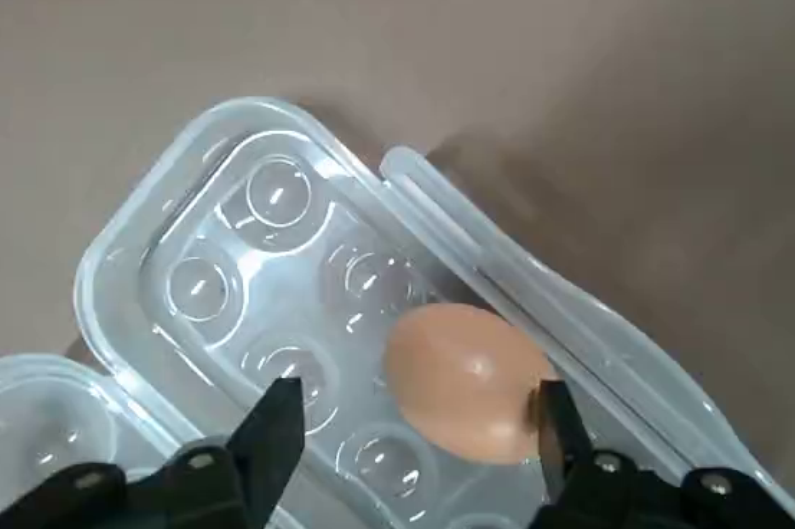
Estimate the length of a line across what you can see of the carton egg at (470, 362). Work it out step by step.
Actual size ≈ 4.4 cm
Edge pixels: (448, 451), (484, 309)
Size in pixels = √((484 - 448)² + (451 - 309)²) = 146 px
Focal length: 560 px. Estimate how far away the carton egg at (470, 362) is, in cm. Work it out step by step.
Depth = focal length × actual size / size in pixels = 560 × 4.4 / 146 = 16.9 cm
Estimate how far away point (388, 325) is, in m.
0.20
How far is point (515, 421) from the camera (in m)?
0.16
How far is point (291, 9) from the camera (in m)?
0.19
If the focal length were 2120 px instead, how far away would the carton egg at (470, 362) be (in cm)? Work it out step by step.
Depth = focal length × actual size / size in pixels = 2120 × 4.4 / 146 = 63.9 cm
